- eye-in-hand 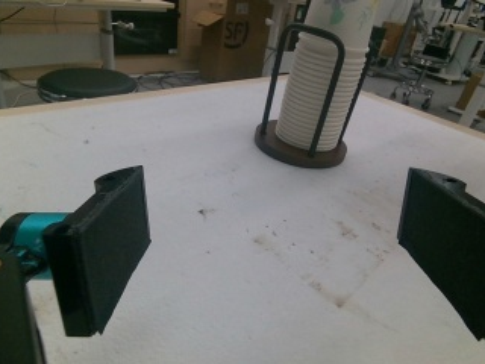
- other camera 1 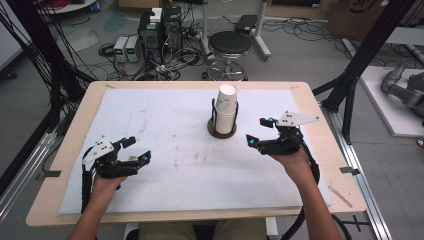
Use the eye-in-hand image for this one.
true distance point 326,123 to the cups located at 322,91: 3.5 cm.
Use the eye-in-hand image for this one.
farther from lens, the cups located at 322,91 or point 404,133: Point 404,133.
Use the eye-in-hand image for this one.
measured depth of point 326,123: 34.1 cm.
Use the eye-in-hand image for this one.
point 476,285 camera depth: 7.0 cm.
